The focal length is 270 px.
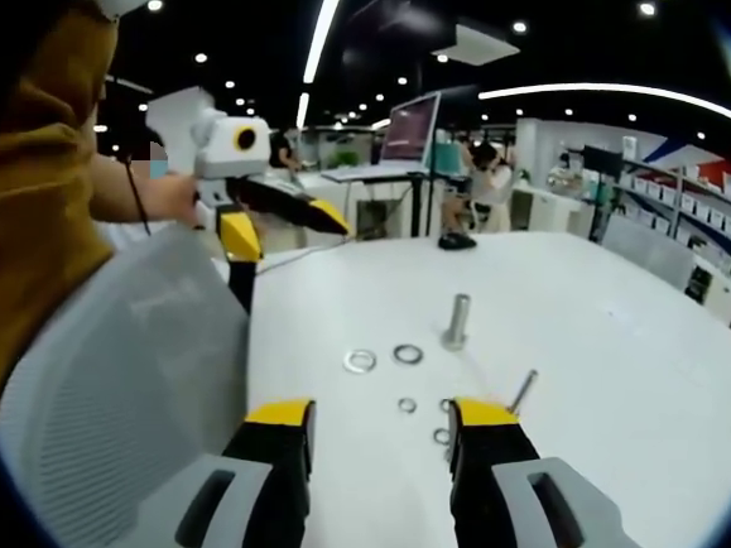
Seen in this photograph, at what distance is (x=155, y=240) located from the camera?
0.218 metres

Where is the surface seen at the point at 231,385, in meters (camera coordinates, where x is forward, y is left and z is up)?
(0.248, 0.147, -0.120)

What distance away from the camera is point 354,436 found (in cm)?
19.7

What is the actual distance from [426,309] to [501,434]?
311mm

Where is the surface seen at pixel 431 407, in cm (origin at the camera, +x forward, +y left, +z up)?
(22.3, -6.1, -12.4)

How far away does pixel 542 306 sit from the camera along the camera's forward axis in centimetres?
38.0

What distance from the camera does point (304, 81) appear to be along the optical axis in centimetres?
369.0

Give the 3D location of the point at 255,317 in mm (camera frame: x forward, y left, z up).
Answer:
(360, 158, -62)

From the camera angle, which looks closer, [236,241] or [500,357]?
[236,241]

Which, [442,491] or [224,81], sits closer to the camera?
[442,491]

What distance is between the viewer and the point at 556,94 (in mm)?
2917

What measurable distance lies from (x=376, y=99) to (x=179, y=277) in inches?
199.62

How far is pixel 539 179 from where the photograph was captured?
3.709m

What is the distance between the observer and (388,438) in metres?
0.194

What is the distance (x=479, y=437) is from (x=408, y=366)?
8.16 inches

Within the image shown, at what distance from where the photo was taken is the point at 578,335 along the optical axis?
302 millimetres

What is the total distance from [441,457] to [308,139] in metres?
5.085

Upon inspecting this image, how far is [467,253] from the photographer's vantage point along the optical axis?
0.601m

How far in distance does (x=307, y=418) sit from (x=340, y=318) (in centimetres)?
27.3

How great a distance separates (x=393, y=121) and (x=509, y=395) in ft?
3.313

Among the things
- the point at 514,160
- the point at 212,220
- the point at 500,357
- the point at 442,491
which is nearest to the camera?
the point at 442,491

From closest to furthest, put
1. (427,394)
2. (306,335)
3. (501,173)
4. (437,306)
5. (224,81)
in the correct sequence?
(427,394)
(306,335)
(437,306)
(501,173)
(224,81)

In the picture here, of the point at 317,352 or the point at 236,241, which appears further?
the point at 317,352
